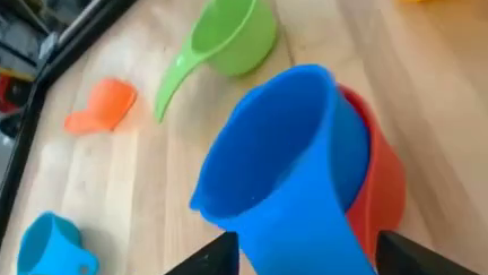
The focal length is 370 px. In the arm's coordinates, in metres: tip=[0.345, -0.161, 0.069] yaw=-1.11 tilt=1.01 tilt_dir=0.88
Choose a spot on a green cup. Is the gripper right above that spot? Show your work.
Green cup: pixel (231, 42)
Going straight down, the gripper lands at: (309, 252)
Gap right in the image ≈ -0.078 m
Gap up in the image ≈ 0.195 m
Image right, in the arm's axes = (cos(yaw), sin(yaw)) = (cos(-1.11), sin(-1.11)) = (0.445, -0.896)
Image up, in the arm's axes = (-sin(yaw), cos(yaw)) = (0.896, 0.445)
Move = gap right × image right + gap up × image up = -0.078 × (0.445, -0.896) + 0.195 × (0.896, 0.445) = (0.140, 0.157) m
Goal = tip + move = (0.345, -0.161) + (0.140, 0.157) = (0.485, -0.004) m
Distance to move = √(0.140² + 0.157²) = 0.210 m
Lined up (within 0.02 m)? 0.210 ≥ 0.02, so no
